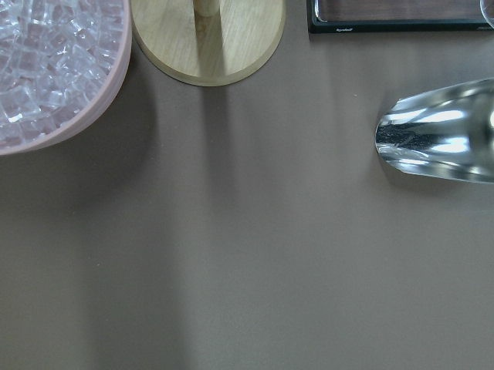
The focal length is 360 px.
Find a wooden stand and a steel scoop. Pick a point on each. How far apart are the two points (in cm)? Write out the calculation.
Wooden stand: pixel (206, 42), depth ≈ 34.0 cm
Steel scoop: pixel (436, 134), depth ≈ 33.9 cm
Difference across the image ≈ 23.5 cm
Depth difference = 34.0 − 33.9 = 0.1 cm
Straight-line distance = √(difference across the image² + depth difference²) = √(23.5² + 0.1²) = 23.5 cm
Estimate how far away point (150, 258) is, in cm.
34.1
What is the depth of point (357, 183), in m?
0.355
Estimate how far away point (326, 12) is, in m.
0.350
